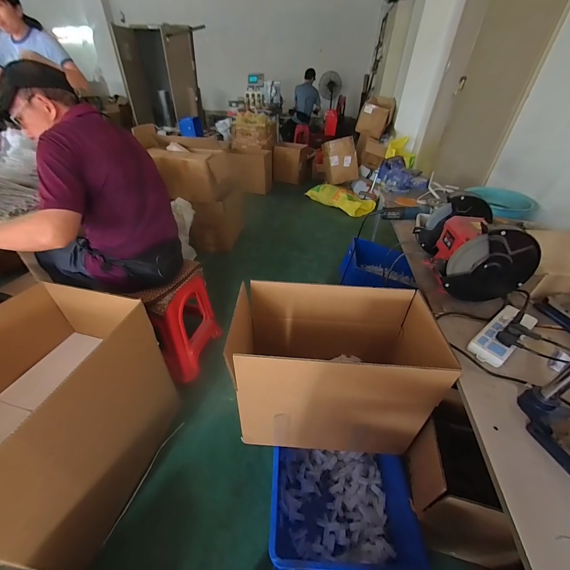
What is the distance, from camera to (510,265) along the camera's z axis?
0.780 m

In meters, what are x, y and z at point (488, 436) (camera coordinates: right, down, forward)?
(0.398, 0.297, 0.531)

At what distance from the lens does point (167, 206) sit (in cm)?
110.0

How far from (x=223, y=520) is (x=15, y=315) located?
3.361 feet

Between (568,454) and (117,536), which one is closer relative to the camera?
(568,454)

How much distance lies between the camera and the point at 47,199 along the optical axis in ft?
2.487

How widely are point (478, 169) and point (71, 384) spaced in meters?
2.353

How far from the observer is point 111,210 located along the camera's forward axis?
933 mm

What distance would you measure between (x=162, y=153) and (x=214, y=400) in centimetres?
181.7

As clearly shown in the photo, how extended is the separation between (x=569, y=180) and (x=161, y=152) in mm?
2333

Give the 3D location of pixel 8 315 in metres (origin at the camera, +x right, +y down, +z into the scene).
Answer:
(-0.924, 0.103, 0.883)

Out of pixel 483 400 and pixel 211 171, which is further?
pixel 211 171

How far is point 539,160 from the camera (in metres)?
1.363

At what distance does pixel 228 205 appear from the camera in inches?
98.87

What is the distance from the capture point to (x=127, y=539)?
0.916m

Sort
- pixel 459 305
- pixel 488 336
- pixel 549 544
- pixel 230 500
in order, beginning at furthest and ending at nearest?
pixel 230 500, pixel 459 305, pixel 488 336, pixel 549 544

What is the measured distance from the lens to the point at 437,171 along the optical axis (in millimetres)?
2408

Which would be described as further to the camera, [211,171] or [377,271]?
[211,171]

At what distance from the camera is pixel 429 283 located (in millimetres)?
942

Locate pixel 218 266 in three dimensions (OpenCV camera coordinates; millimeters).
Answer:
(-670, -181, 2725)

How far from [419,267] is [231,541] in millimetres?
1206

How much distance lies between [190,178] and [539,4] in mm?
2324

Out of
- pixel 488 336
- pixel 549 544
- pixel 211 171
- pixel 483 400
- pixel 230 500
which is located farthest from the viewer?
pixel 211 171
